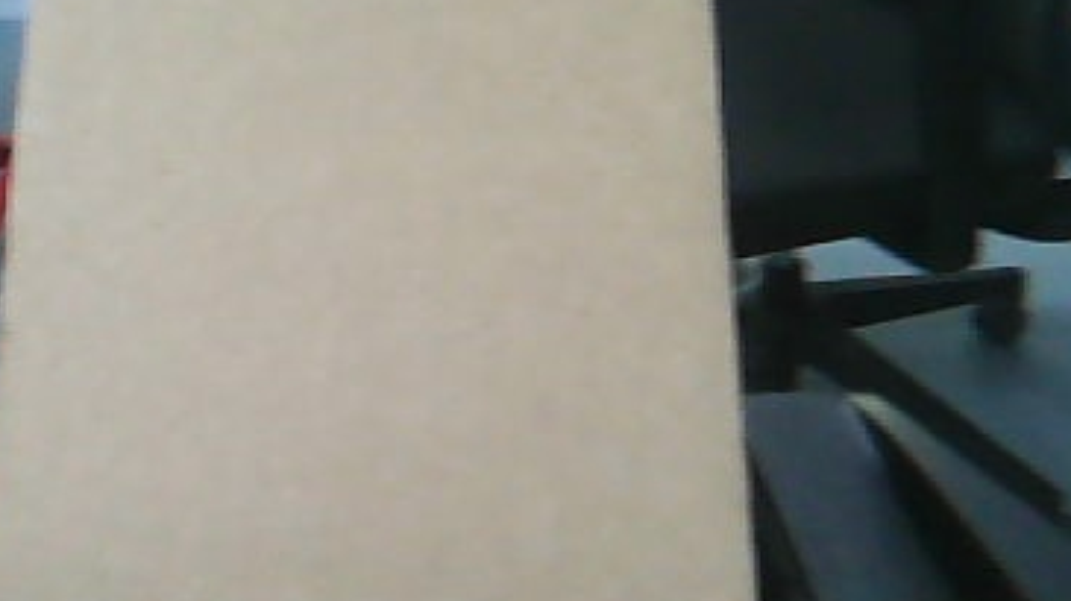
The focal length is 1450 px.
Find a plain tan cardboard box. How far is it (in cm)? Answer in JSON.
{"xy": [365, 535], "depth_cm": 8.3}
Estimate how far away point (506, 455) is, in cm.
8.5
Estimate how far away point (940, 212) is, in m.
1.25
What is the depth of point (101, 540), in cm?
8.4
